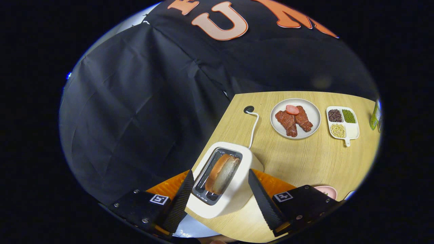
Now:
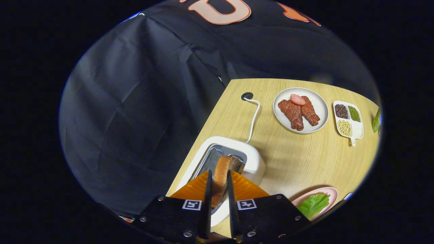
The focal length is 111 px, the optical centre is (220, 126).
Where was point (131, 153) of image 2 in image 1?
[141, 159]
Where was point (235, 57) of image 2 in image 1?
[238, 73]
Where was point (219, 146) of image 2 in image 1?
[223, 150]
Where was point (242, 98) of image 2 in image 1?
[245, 111]
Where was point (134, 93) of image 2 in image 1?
[146, 105]
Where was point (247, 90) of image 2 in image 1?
[248, 104]
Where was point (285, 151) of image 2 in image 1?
[281, 156]
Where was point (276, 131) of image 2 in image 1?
[273, 138]
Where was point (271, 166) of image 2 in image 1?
[268, 169]
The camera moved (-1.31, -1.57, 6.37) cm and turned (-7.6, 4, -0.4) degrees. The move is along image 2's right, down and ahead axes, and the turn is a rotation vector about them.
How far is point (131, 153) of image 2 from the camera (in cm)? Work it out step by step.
In image 1: (141, 159)
Lens distortion: too large to triangulate
Depth by eye ~ 53.9 cm
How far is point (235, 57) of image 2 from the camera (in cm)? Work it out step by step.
In image 1: (238, 73)
Lens distortion: too large to triangulate
Depth by eye ~ 61.2 cm
